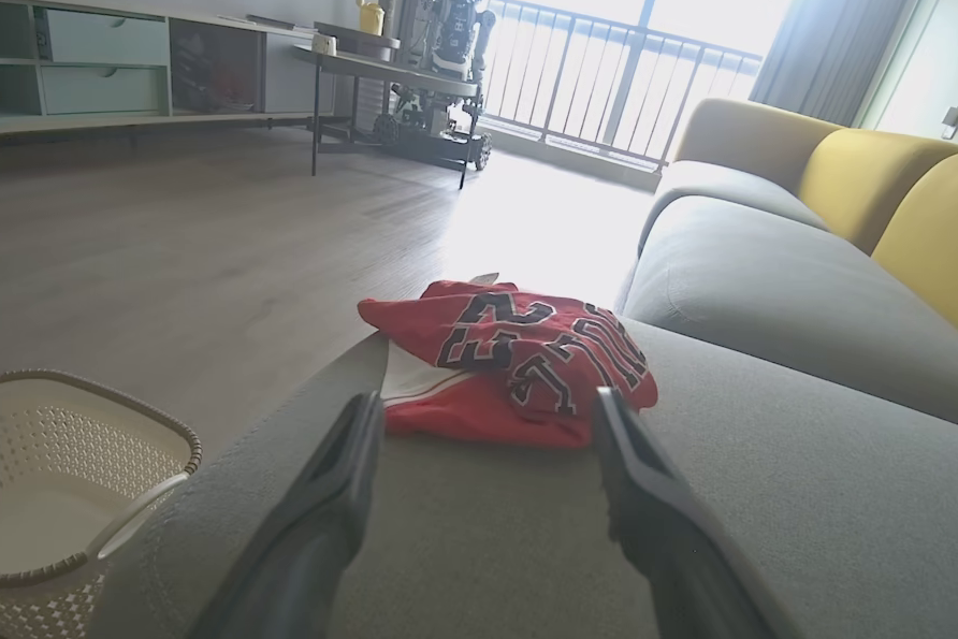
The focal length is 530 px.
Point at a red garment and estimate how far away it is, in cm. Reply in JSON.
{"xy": [523, 350], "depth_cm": 32.8}
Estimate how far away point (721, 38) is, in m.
2.795
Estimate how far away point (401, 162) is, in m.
2.503
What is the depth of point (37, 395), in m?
0.625
